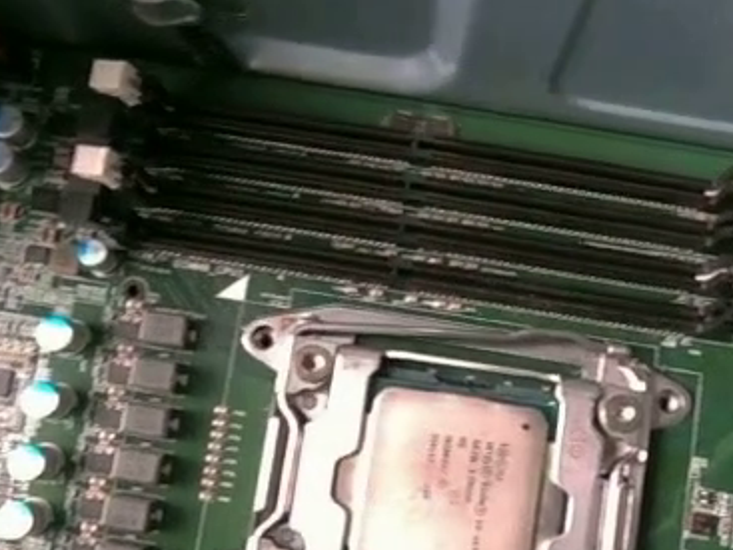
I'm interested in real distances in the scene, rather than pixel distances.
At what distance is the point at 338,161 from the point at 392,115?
1.7 centimetres

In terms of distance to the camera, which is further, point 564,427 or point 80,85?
point 80,85

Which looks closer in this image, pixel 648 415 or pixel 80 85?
pixel 648 415

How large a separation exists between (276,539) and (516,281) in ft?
0.260

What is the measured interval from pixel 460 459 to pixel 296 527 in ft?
0.125

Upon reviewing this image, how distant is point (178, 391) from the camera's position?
0.589 feet

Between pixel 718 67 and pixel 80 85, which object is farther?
pixel 80 85

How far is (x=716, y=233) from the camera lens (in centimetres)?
17.9

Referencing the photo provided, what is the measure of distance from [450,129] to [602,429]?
79 mm

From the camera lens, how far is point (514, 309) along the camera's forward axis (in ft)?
0.595

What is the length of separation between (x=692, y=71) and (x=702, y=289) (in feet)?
0.156

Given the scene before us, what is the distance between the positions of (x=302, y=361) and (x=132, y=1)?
0.085 m

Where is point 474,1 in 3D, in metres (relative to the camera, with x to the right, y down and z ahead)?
(0.021, -0.052, 0.157)

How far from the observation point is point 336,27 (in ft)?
0.598

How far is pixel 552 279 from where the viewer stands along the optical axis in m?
0.182

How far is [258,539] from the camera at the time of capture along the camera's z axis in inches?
6.58

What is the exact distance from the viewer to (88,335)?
0.601 ft

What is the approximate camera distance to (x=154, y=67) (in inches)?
7.81

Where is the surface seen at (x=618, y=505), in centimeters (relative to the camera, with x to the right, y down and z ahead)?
(5.5, 5.0, 16.5)

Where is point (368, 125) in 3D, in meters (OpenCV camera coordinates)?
(0.001, -0.035, 0.193)

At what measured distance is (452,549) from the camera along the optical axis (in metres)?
0.163
